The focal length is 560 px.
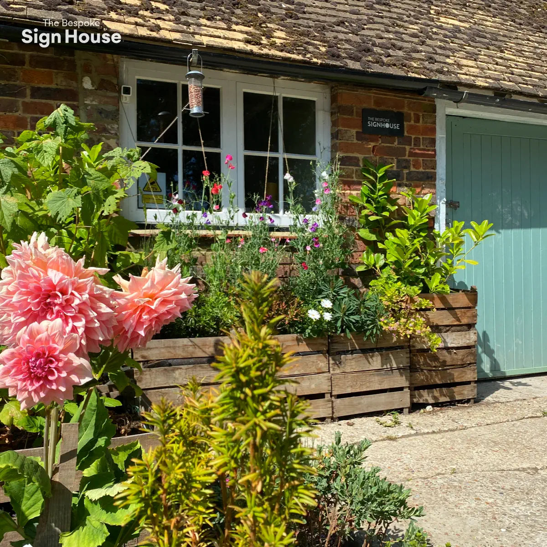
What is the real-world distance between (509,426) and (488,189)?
2720mm

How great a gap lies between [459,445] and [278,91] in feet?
10.8

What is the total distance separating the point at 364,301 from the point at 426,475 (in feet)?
5.10

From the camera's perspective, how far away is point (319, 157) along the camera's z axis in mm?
5133

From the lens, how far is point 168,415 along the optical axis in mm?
1242

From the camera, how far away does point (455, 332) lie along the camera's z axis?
4.85m

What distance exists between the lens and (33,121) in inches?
162

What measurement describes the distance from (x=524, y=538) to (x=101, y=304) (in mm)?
2275

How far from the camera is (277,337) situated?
4.16 m

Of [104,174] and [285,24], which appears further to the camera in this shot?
[285,24]

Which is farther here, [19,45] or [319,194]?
[319,194]

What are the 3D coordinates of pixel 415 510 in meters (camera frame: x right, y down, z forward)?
(0.52, 0.87, 2.05)

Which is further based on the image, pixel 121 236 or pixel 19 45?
pixel 19 45

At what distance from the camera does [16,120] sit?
13.4 feet

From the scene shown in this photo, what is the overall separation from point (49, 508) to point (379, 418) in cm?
323

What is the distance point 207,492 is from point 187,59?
3.78 metres

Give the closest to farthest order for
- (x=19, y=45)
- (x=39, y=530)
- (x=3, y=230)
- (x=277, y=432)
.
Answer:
(x=277, y=432) < (x=39, y=530) < (x=3, y=230) < (x=19, y=45)

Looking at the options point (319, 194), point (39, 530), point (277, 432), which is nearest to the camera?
point (277, 432)

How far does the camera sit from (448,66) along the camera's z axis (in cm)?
532

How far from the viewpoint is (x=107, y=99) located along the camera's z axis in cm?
429

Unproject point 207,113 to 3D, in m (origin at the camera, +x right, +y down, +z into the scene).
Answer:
(-0.56, -1.35, 4.75)

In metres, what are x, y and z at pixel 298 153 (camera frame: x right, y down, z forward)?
(0.24, -1.11, 5.21)

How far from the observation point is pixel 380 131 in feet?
17.1
